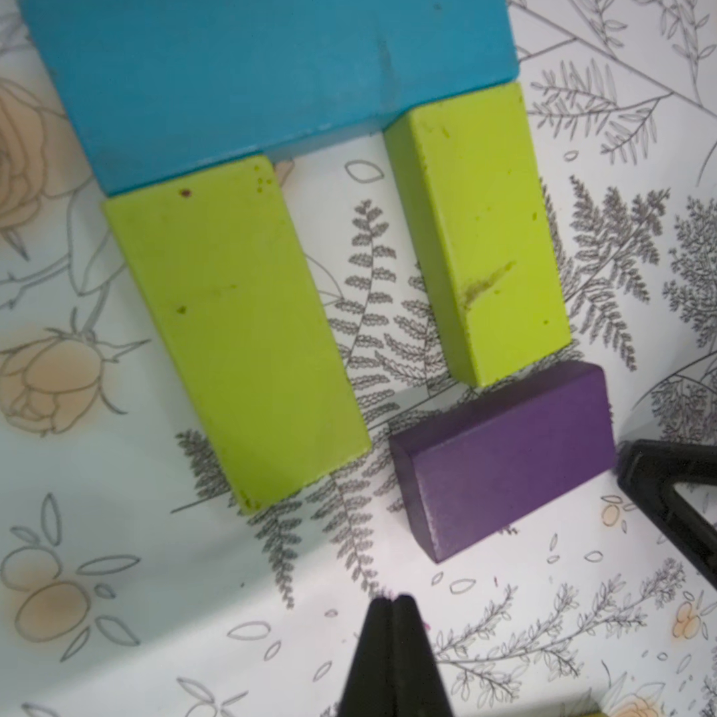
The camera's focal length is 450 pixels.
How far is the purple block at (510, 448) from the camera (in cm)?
11.9
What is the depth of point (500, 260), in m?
0.10
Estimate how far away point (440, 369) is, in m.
0.12
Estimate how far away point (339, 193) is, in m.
0.10
